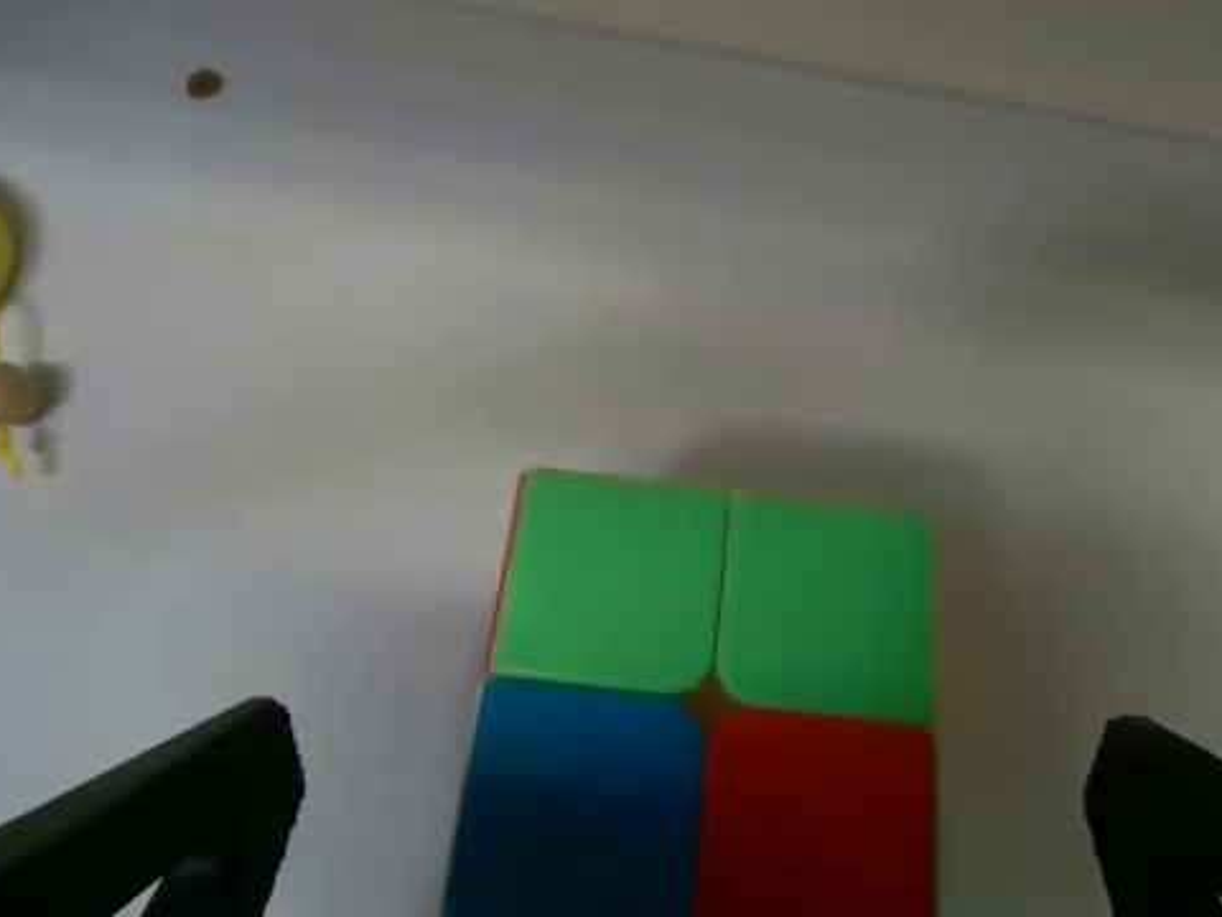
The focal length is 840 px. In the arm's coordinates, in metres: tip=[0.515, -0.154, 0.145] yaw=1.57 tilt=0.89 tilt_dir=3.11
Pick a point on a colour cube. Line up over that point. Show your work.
Colour cube: at (714, 686)
Where the gripper would land: (698, 722)
Error right in the picture ≈ 0.001 m
Error up in the picture ≈ 0.003 m
Picture right, in the arm's axes = (cos(yaw), sin(yaw)) = (cos(1.57), sin(1.57)) = (0.001, 1.000)
Picture up, in the arm's axes = (-sin(yaw), cos(yaw)) = (-1.000, 0.001)
Move = error right * picture right + error up * picture up = 0.001 * (0.001, 1.000) + 0.003 * (-1.000, 0.001) = (-0.003, 0.001) m
Goal = tip + move = (0.515, -0.154) + (-0.003, 0.001) = (0.512, -0.153) m
Length of the move = sqrt((-0.003)^2 + 0.001^2) = 0.003 m
Already lined up (within 0.02 m)? 0.003 < 0.02, so yes
